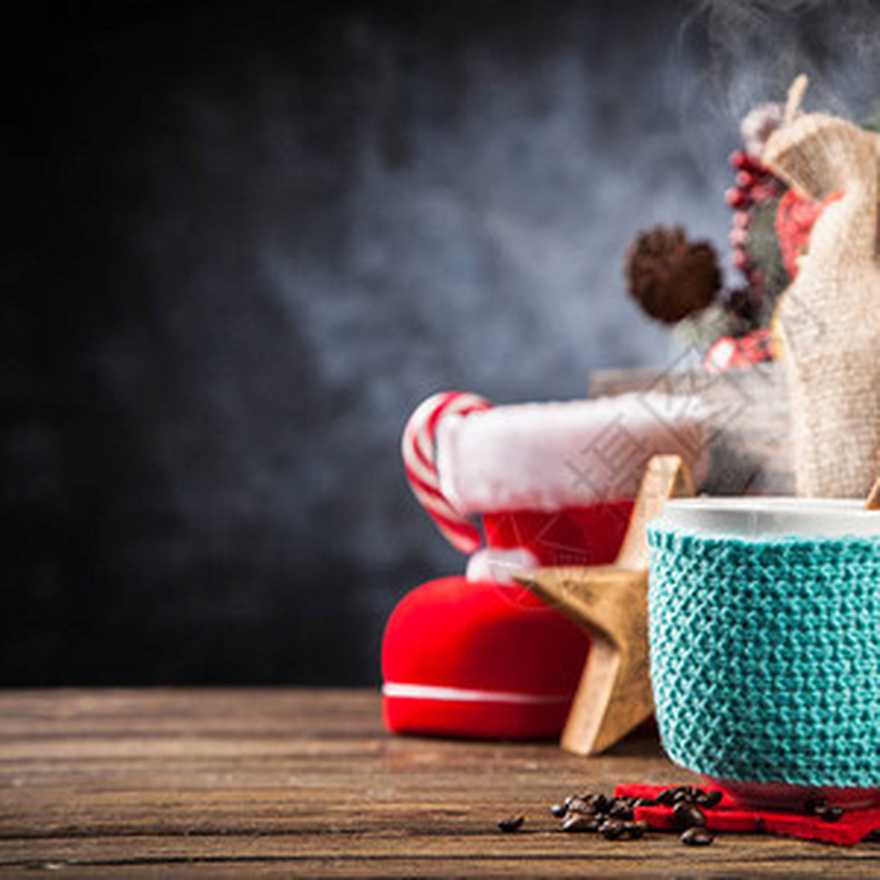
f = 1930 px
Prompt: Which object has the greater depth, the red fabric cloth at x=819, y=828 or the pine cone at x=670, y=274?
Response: the pine cone

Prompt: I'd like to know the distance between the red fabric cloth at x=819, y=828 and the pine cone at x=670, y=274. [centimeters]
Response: 32.9 centimeters

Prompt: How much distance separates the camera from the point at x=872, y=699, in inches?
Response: 22.2 inches

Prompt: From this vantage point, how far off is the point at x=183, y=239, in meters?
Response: 1.053 meters

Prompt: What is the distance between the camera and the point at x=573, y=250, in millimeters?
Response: 1072 millimeters

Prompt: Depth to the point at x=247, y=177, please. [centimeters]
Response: 105.7 centimeters

